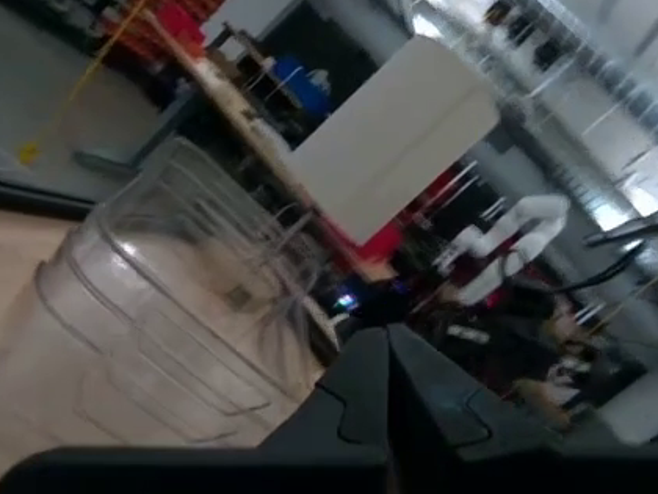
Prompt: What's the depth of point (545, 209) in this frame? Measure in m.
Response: Point (545, 209) sits about 2.19 m away.

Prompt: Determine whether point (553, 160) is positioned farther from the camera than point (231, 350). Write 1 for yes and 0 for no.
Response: 1

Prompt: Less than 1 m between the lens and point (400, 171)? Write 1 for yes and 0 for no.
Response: 1

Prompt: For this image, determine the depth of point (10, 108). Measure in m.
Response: Close to 2.49 m.

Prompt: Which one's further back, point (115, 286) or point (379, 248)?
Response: That would be point (379, 248).

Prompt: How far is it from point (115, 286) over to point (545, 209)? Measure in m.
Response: Around 2.23 m.

